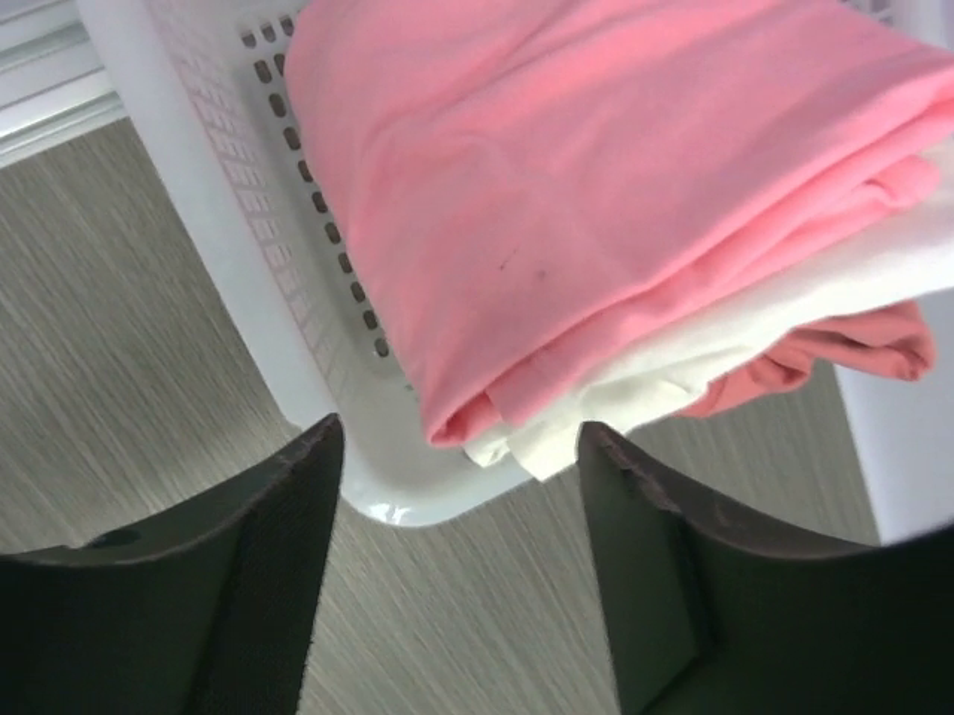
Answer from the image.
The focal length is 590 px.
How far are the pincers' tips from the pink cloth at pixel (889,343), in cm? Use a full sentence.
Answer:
From the fingertips, the distance to the pink cloth at pixel (889,343) comes to 20.7 centimeters.
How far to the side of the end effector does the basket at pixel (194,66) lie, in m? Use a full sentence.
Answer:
To line the gripper up with the basket at pixel (194,66), it needs to move 0.096 meters to the left.
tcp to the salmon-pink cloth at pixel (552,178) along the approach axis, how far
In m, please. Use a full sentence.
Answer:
Ignoring sideways offset, the salmon-pink cloth at pixel (552,178) is ahead of the fingertips along the gripper's pointing direction by 0.091 meters.
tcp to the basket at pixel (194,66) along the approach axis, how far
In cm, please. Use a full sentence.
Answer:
Along the tool axis, the basket at pixel (194,66) sits beyond the tool tip by 12.9 centimeters.
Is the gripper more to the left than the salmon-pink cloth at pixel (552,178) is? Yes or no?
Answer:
yes
